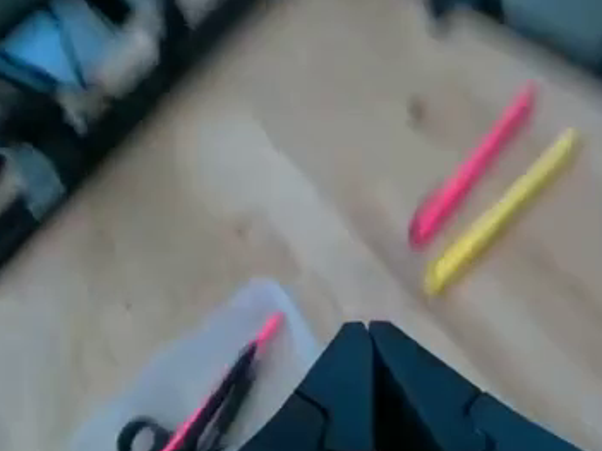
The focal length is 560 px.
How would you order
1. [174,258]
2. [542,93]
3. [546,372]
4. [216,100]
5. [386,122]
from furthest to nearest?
1. [216,100]
2. [174,258]
3. [386,122]
4. [542,93]
5. [546,372]

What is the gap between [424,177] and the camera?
15.97 inches

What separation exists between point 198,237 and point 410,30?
0.845 ft

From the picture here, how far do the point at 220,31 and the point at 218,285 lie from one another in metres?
0.293

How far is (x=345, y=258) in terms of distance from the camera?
410mm

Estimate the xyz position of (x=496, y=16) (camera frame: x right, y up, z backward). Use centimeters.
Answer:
(15.3, 16.4, -43.5)

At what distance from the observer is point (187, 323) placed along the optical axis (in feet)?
1.512

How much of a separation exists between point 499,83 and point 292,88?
0.629 ft

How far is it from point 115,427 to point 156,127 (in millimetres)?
315

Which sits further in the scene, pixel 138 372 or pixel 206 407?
pixel 138 372

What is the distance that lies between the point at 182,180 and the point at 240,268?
132mm

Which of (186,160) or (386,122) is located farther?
(186,160)

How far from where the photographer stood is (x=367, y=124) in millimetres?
454

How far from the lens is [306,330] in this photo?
15.65 inches

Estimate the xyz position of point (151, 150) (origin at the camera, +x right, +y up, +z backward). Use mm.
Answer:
(-157, 79, -590)

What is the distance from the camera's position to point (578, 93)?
1.220 feet

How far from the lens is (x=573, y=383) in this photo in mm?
300

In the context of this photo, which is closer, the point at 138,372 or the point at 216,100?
the point at 138,372

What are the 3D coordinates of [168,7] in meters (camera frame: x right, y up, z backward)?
(-0.133, 0.219, -0.565)

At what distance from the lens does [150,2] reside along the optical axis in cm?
57.5

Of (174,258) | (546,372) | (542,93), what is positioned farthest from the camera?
(174,258)

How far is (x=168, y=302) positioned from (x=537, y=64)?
34.9 centimetres

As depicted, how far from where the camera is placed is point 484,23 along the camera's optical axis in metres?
0.438
